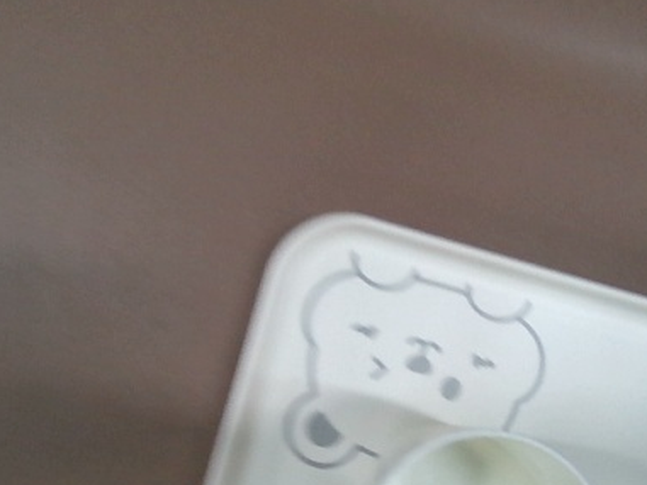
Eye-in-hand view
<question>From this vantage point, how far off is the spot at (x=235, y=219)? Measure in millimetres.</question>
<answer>281 mm</answer>
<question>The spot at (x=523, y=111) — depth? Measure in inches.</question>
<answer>11.3 in</answer>
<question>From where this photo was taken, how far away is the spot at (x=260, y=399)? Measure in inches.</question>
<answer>10.5 in</answer>
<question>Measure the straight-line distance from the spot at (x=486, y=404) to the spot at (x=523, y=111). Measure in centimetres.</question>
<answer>12.7 cm</answer>
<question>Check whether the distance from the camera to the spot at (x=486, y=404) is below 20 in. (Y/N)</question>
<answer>Y</answer>
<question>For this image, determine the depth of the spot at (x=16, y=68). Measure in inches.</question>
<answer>11.5 in</answer>
